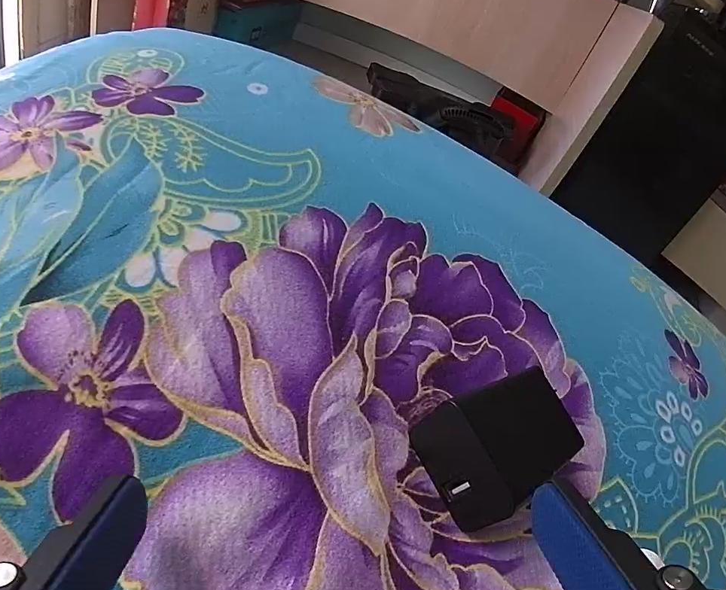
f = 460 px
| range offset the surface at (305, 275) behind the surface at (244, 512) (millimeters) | 65 |
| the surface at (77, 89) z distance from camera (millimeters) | 216 |
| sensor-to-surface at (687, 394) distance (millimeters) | 217 |
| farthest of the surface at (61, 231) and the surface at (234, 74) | surface at (234, 74) |
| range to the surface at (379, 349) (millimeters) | 171 |
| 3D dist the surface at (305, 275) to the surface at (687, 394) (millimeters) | 224 |
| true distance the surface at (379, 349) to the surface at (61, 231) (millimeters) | 133 |
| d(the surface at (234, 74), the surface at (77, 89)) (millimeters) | 101 |
